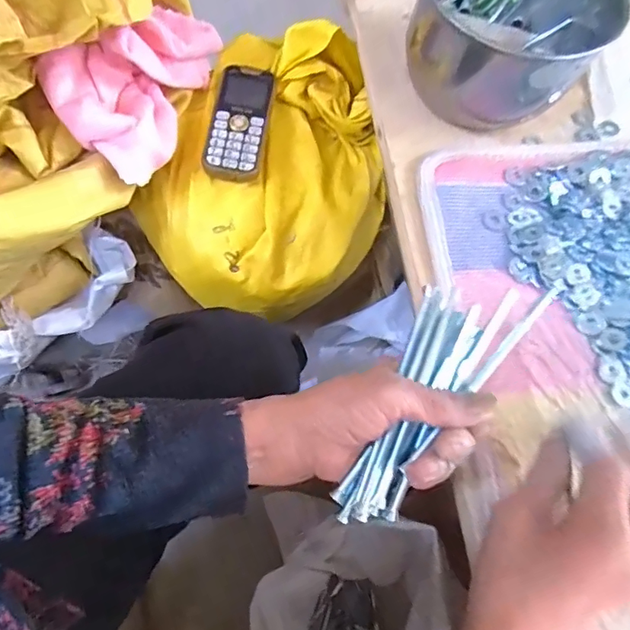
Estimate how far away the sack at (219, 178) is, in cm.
50.6
